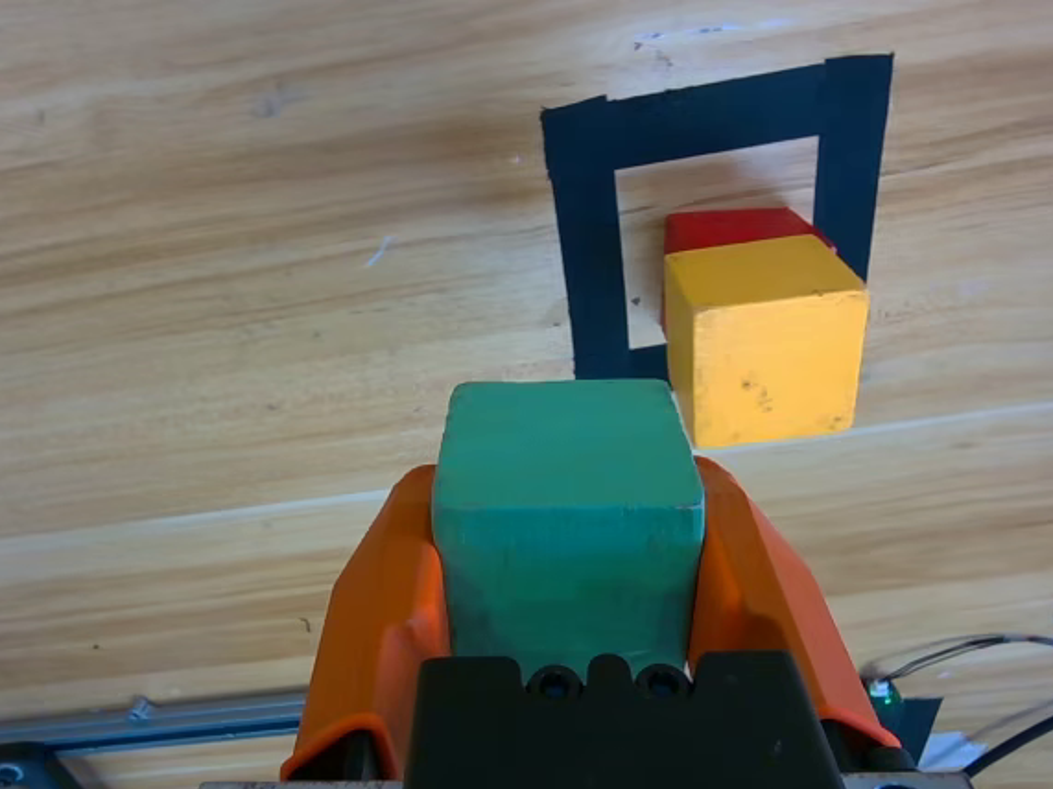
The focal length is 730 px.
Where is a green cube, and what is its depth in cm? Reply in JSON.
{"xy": [567, 483], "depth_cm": 11.2}
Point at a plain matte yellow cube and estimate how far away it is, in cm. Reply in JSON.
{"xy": [768, 314], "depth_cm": 16.7}
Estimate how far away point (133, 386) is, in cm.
26.6
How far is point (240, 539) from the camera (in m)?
0.307
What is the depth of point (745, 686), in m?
0.076
